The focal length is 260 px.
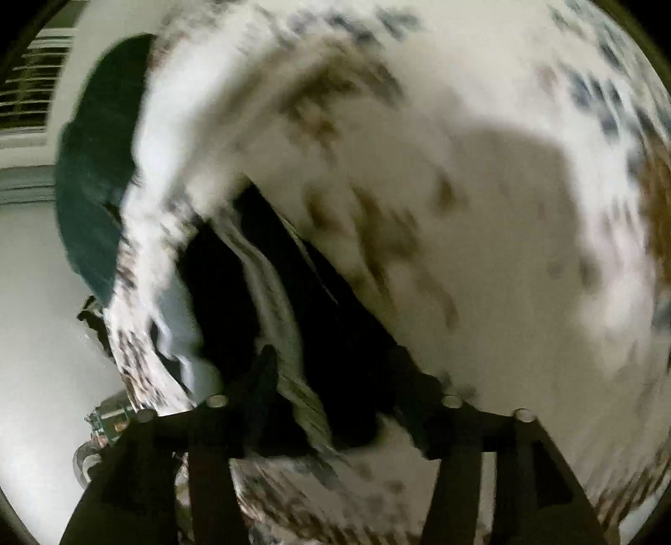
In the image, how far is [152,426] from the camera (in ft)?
0.17

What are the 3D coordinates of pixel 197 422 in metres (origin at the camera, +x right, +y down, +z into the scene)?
(-0.038, 0.038, 0.057)

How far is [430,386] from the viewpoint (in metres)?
0.08

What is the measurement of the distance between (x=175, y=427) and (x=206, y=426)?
0.037ft

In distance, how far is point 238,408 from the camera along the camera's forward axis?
65 millimetres

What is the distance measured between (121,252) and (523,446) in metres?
0.57

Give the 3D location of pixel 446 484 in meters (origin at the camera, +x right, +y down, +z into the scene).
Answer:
(0.025, 0.044, 0.040)

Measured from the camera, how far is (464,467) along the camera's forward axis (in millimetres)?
42

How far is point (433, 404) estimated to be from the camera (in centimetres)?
6.9

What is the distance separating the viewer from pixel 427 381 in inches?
3.12

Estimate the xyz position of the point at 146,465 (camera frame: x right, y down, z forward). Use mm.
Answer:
(-47, 46, 40)

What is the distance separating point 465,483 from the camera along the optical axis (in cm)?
3.8

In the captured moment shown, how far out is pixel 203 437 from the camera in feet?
0.17

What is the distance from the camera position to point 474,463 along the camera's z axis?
0.04 metres
